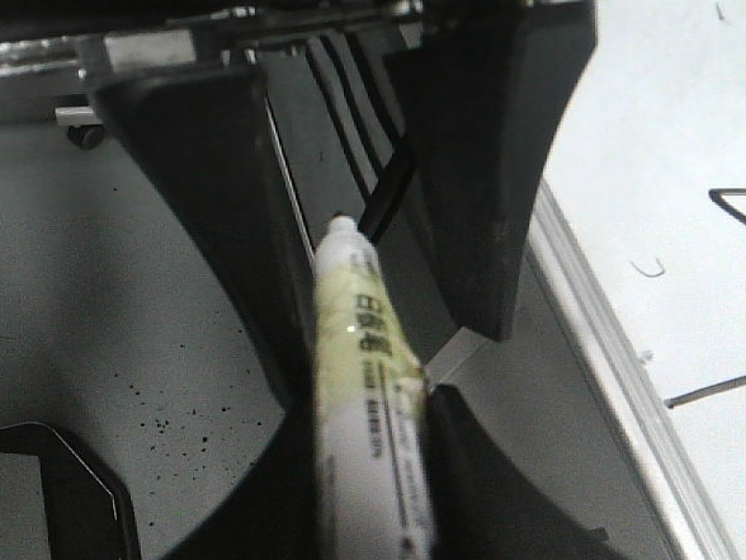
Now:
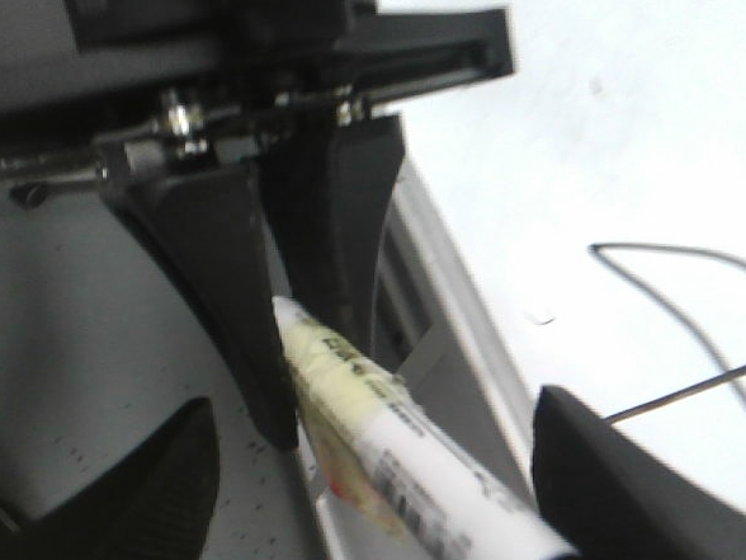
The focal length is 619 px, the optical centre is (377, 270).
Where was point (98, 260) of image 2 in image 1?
[153, 202]
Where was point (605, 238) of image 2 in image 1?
[726, 183]
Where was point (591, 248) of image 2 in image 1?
[711, 193]
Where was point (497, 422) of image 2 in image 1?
[596, 377]
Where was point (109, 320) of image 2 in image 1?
[164, 261]
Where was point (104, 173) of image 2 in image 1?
moved
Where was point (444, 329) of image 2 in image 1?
[534, 278]
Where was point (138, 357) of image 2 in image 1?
[192, 298]
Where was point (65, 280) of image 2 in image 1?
[121, 220]
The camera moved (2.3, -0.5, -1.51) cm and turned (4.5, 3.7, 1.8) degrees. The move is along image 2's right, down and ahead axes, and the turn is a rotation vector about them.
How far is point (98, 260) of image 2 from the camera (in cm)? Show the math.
Same point in image 1: (153, 202)
Lens distortion: small
With the camera's turn undone = (153, 202) rotated by (-4.5, -3.7, -1.8) degrees = (107, 258)
Shift in x = 107 - 98 = 9 px, too small to triangulate
Depth ~ 128.6 cm
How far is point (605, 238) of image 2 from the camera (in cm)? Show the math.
Same point in image 1: (726, 183)
Lens distortion: small
With the camera's turn undone = (726, 183) rotated by (-4.5, -3.7, -1.8) degrees = (670, 224)
Shift in x = 670 - 605 = 65 px
Pixels from centre = 670 - 377 = 293 px
Depth = (focal length * move right - pixels from centre * move ahead) / shift = (619 * 2.3 - 293 * (-1.51)) / 65 = (1423.7 - (-442.43)) / 65 = 1866.13 / 65 = 28.7 cm
